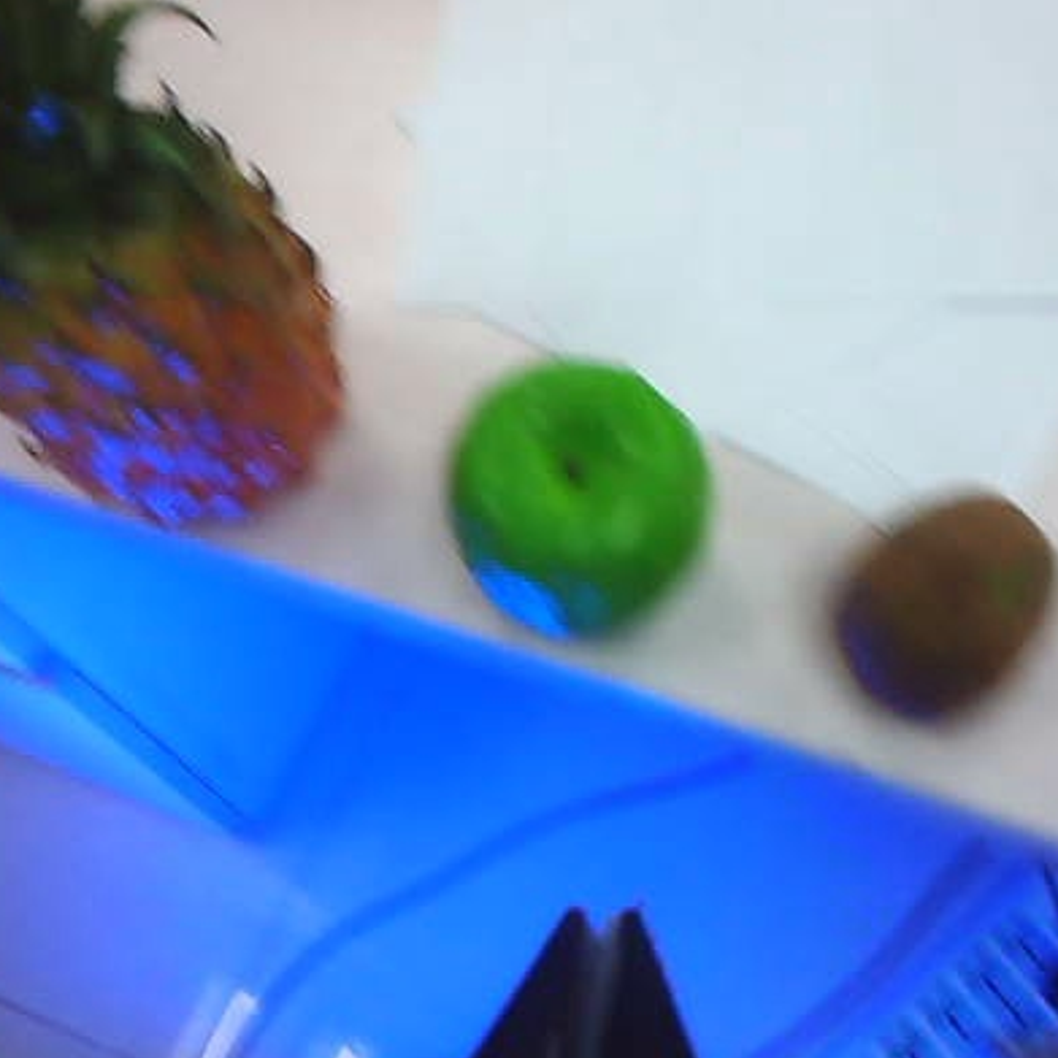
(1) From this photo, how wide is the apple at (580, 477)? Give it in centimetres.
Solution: Looks like 8 centimetres.
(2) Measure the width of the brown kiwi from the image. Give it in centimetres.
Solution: 7 centimetres wide.
